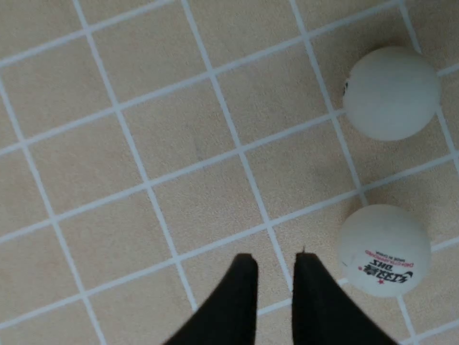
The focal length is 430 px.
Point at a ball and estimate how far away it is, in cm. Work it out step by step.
Pixel: (393, 87)
Edges: (356, 128), (425, 60)
Span in pixels = sqrt((425 - 356)**2 + (128 - 60)**2) = 97 px
Real span ~ 3.8 cm
Depth = focal length * real span / span in pixels = 430 * 3.8 / 97 = 16.8 cm
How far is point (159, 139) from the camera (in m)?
0.21
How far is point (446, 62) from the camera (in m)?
0.21
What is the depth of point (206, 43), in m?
0.20
